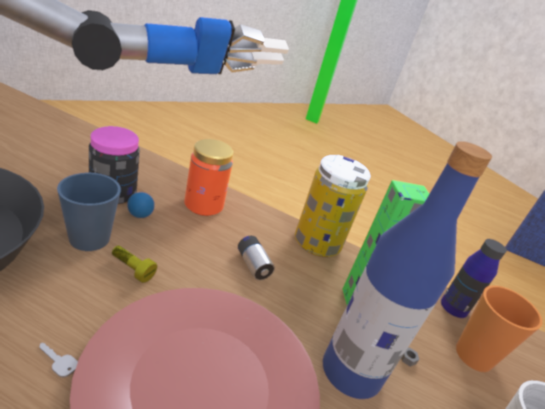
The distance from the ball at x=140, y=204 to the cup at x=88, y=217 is 4.1in.
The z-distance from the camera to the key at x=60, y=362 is 17.0in.
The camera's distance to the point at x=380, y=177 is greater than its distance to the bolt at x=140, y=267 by 88.2in.
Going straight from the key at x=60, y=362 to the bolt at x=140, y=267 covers 5.5in.
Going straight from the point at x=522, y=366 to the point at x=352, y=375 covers 11.2in.
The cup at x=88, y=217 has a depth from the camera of 20.9in.
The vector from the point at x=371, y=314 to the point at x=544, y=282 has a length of 87.9in.
